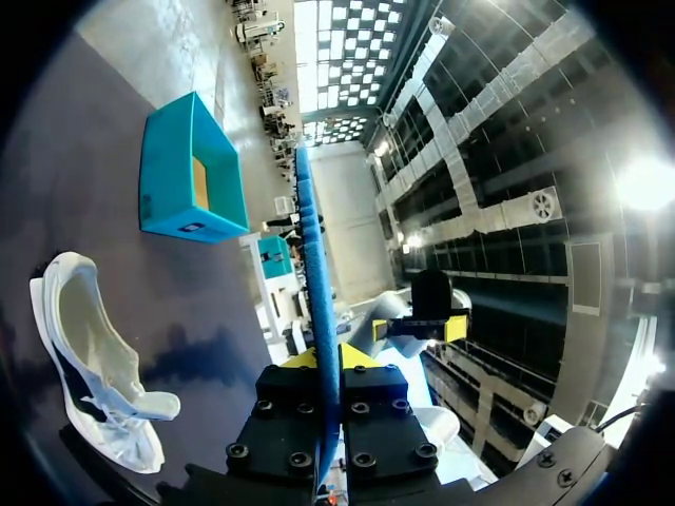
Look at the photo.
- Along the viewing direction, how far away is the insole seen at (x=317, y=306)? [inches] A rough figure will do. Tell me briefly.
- Measured from the camera, the insole seen at (x=317, y=306) is 3 inches away.
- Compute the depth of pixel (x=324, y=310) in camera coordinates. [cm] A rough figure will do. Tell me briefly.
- Relative to the camera, pixel (x=324, y=310) sits at a depth of 8 centimetres.
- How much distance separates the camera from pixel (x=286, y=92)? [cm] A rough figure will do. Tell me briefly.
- From where the picture was taken, pixel (x=286, y=92) is about 668 centimetres away.
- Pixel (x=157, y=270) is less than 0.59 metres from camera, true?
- Yes
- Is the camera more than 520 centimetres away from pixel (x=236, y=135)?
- No
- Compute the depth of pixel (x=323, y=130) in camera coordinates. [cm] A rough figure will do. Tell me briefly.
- Pixel (x=323, y=130) lies at roughly 863 centimetres from the camera.
